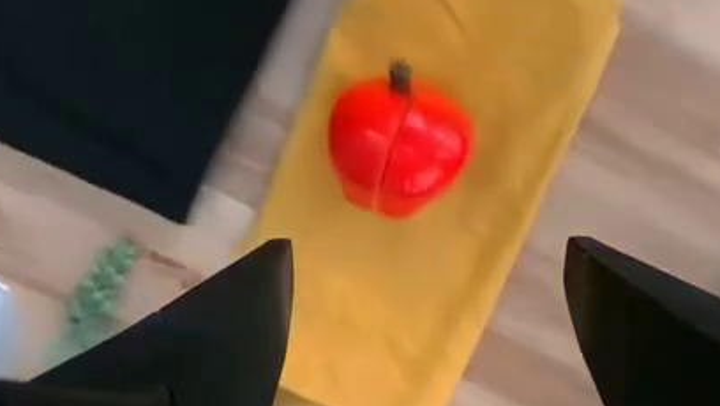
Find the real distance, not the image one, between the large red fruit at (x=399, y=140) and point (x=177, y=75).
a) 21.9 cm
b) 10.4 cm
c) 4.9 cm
b

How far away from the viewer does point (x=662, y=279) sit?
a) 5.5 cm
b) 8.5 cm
b

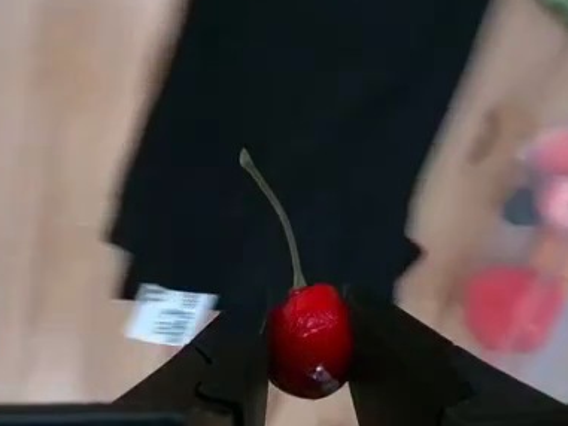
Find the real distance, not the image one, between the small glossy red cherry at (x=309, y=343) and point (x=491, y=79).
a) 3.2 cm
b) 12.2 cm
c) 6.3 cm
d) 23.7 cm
d

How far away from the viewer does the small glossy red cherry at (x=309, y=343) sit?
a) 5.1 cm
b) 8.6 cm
b

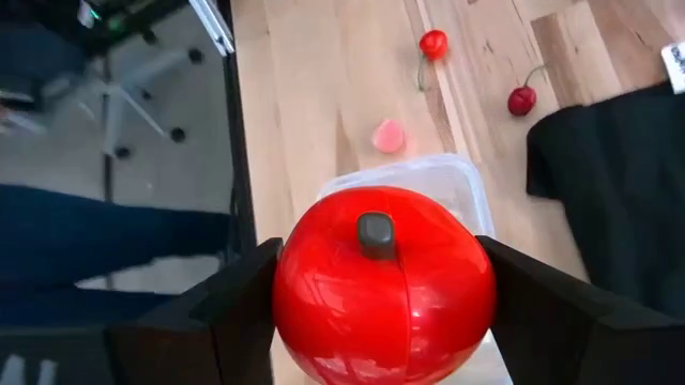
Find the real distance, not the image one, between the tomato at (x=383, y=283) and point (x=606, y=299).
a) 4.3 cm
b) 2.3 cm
a

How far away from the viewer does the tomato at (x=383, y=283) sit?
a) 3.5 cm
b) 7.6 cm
b

